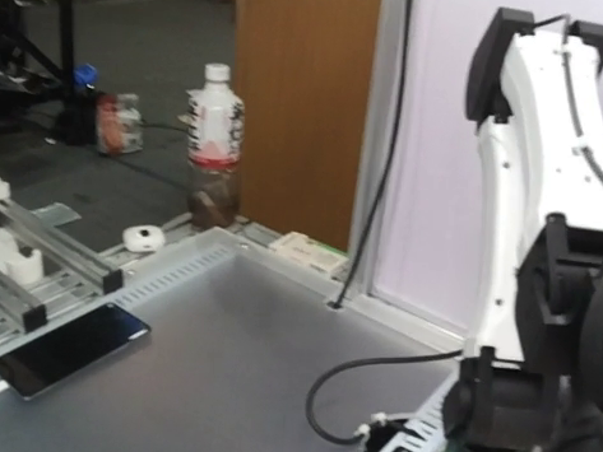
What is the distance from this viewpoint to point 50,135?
3398 mm

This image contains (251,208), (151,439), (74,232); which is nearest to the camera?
(151,439)

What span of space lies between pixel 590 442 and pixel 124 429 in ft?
1.461

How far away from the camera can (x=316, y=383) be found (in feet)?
1.979

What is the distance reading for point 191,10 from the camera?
6130 millimetres

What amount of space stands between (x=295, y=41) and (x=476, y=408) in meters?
1.163

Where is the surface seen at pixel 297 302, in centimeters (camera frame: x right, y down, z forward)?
(-0.5, 9.2, 78.3)

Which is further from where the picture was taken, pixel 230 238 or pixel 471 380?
pixel 230 238

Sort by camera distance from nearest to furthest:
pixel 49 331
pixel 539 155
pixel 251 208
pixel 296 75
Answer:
1. pixel 539 155
2. pixel 49 331
3. pixel 296 75
4. pixel 251 208

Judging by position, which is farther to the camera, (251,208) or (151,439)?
(251,208)

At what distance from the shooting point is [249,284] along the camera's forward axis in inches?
31.84

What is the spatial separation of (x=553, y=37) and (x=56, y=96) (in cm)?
340.9

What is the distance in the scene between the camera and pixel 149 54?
476.6 cm

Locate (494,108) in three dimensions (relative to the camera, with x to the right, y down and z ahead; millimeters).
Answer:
(154, -94, 505)

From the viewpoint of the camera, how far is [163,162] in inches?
124.62

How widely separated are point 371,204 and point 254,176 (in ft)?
3.189

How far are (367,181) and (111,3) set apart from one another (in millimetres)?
6105

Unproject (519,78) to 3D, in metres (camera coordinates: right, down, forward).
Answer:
(0.152, -0.104, 0.435)

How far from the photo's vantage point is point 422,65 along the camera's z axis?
0.681 m

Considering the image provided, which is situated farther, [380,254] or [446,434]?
[380,254]

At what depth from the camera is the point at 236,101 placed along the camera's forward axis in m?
0.879

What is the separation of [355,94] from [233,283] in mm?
718

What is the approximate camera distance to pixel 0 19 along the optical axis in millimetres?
3263
